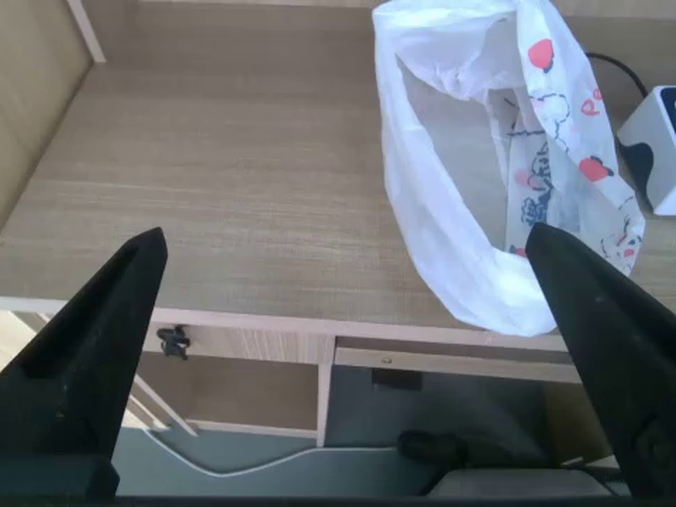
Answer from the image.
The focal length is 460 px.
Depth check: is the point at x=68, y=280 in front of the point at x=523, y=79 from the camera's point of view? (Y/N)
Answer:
Y.
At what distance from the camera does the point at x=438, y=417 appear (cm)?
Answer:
Approx. 104.3 cm.
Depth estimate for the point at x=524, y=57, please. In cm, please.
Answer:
Approx. 45.6 cm.
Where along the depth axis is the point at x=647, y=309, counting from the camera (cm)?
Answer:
Approx. 9.6 cm.
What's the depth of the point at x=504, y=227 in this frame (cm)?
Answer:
Approx. 43.9 cm.
